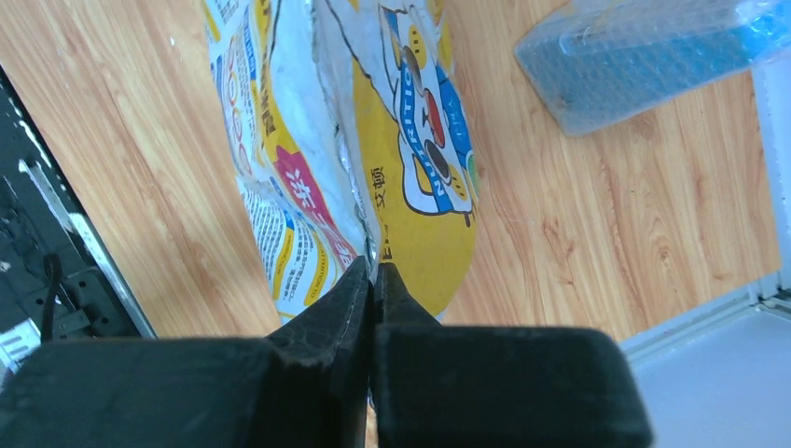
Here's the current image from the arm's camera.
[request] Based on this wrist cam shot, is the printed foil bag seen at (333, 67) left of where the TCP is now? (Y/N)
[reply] Y.
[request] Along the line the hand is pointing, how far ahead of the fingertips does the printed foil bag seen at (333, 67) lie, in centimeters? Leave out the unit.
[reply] 4
